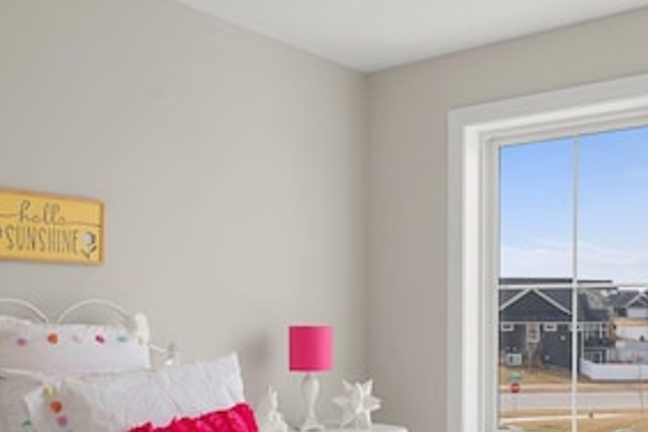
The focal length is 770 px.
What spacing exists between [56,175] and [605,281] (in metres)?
2.37

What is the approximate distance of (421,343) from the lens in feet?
12.9

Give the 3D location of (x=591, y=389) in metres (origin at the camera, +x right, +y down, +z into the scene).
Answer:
(1.27, 0.82, 3.48)

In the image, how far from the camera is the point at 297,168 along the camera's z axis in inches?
155

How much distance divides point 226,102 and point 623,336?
2.10 m

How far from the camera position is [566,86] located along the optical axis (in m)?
3.50

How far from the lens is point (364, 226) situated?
424cm

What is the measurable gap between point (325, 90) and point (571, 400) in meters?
2.00

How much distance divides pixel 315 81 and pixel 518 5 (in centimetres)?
116

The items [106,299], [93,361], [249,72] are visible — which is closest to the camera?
[93,361]

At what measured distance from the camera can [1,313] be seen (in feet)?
9.38

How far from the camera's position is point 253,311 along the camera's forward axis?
3666 millimetres

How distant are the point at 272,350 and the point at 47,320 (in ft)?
3.61

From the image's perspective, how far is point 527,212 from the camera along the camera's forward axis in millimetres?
3857

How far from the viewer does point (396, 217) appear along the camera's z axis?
4128 millimetres

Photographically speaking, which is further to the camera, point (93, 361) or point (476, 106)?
point (476, 106)

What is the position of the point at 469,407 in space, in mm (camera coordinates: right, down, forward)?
(731, 961, 3747)

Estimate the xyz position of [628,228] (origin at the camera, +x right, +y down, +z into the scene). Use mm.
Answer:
(1402, 54, 3430)

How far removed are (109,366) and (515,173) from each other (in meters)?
2.22

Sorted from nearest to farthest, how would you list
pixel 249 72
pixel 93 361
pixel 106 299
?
pixel 93 361
pixel 106 299
pixel 249 72

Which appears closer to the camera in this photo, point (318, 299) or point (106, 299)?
point (106, 299)

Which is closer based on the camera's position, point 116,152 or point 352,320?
point 116,152

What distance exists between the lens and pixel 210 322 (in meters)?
3.48
